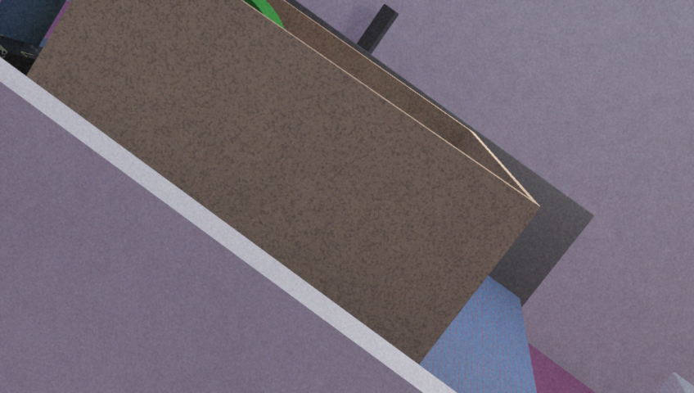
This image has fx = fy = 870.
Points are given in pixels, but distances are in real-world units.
spatial distance point 387,91 to point 239,33: 13.3 in
depth reading for point 200,128: 27.1 in
3D dist point 56,11 to point 407,350: 19.7 in
nearer of point 277,157 and point 387,91: point 277,157
depth margin point 38,6 over point 239,33: 8.2 in
point 407,350 depth from viewpoint: 29.5 in
point 56,11 depth from viewpoint: 35.1 in
